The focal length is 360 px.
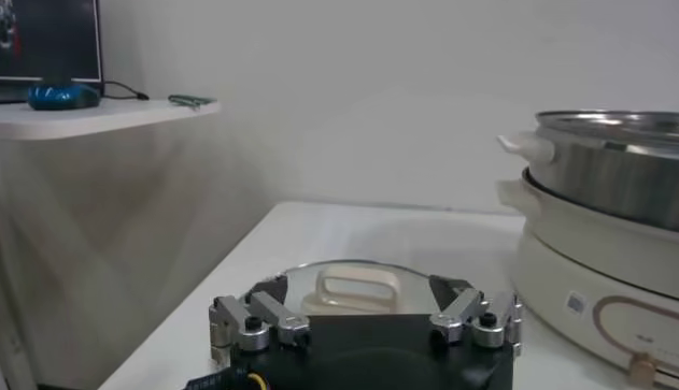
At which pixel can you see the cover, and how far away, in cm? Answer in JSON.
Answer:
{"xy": [413, 280], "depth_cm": 47.2}

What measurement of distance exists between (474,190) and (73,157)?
36.14 inches

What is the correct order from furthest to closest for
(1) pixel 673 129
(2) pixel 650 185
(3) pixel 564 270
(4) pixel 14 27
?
(4) pixel 14 27 > (1) pixel 673 129 > (3) pixel 564 270 > (2) pixel 650 185

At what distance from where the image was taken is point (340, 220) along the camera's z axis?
26.96 inches

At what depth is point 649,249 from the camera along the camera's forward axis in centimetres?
28.6

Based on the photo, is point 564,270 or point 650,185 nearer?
point 650,185

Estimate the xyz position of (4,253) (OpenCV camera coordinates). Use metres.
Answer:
(-0.935, 0.162, 0.976)

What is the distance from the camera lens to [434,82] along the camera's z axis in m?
0.666

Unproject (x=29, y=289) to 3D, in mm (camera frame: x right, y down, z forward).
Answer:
(-895, 273, 1007)

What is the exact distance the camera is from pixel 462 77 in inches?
25.79

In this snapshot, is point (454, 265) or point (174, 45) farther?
point (174, 45)

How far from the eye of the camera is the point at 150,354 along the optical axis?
0.342 metres

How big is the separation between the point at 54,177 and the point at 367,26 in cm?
82.9

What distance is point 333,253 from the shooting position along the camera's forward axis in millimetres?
557

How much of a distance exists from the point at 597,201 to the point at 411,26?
463 millimetres

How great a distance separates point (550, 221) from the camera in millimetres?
363

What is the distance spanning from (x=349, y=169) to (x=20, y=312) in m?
1.098

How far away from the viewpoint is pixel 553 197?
34.9cm
